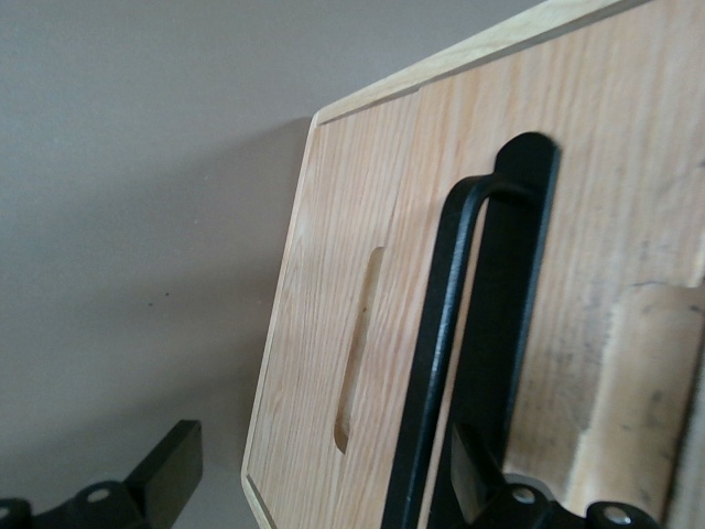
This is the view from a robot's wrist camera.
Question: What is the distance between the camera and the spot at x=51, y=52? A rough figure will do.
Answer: The depth is 28 centimetres.

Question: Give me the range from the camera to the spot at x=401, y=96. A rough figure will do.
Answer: The camera is 25 centimetres from the spot at x=401, y=96.

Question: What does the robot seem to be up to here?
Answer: It seems to be reaching toward a wooden panel, perhaps to open or close it.

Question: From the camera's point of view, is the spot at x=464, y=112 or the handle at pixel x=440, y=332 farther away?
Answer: The spot at x=464, y=112, by depth.

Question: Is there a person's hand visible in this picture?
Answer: No, none is visible.

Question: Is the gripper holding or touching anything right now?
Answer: It doesn't seem to be holding anything, though one finger overlaps the lower part of the black handle in view, so contact is hard to judge.

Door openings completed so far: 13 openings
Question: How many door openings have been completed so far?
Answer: So far, 13 openings have been completed.

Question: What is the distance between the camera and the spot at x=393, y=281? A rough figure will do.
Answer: I'd estimate 23 centimetres.

